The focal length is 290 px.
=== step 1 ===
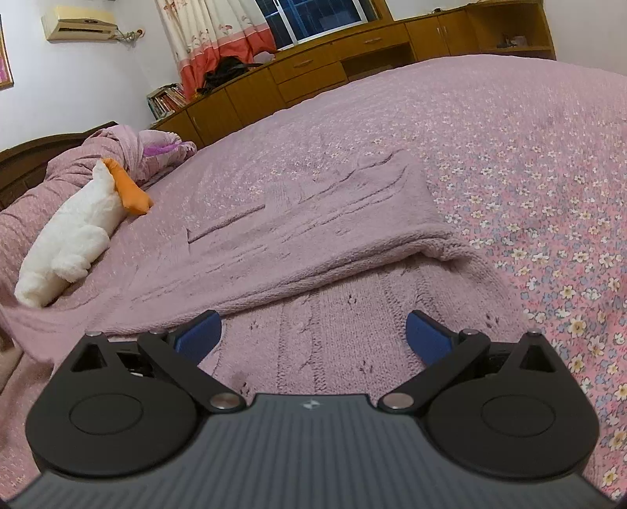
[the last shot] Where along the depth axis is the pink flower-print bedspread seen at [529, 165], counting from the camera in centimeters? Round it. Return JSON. {"result_cm": 21}
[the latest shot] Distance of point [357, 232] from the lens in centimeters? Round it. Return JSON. {"result_cm": 23}
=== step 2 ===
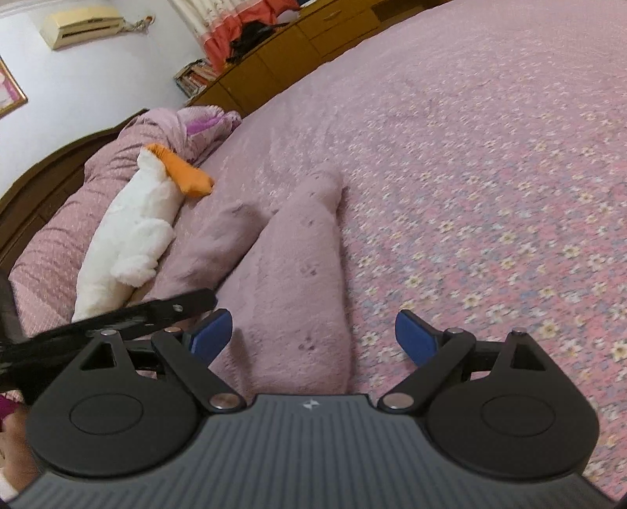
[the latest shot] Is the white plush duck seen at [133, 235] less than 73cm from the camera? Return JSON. {"result": true}
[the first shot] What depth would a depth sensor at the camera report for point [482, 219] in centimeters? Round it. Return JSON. {"result_cm": 18}
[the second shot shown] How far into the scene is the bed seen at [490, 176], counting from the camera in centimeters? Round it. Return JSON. {"result_cm": 21}
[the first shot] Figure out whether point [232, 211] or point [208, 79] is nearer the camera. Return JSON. {"result": "point [232, 211]"}
